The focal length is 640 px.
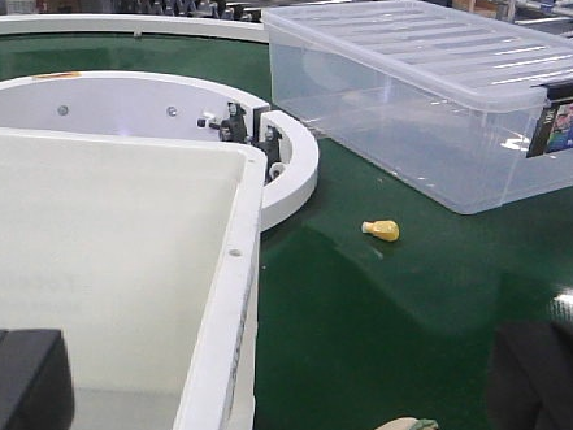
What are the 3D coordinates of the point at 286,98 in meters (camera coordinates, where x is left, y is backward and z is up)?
(-0.001, -1.170, 0.212)

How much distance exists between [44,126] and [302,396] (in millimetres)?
805

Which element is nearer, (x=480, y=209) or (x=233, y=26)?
(x=480, y=209)

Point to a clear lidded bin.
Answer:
(448,90)

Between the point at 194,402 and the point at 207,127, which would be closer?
the point at 194,402

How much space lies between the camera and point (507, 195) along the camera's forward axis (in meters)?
0.880

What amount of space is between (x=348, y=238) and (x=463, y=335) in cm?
19.6

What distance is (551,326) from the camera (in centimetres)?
11.8

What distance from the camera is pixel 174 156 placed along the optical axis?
44.7 centimetres

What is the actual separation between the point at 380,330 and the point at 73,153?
334 mm

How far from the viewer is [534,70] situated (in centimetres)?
88.8

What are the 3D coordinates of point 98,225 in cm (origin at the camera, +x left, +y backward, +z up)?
(13.7, -47.2, -0.8)

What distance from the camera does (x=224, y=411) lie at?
255 millimetres

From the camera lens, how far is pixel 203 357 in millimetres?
273

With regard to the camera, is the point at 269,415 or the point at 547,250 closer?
the point at 269,415

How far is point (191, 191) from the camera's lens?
458 millimetres

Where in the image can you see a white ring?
[122, 103]

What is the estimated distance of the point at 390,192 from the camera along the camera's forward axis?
35.29 inches

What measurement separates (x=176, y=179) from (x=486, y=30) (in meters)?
0.833
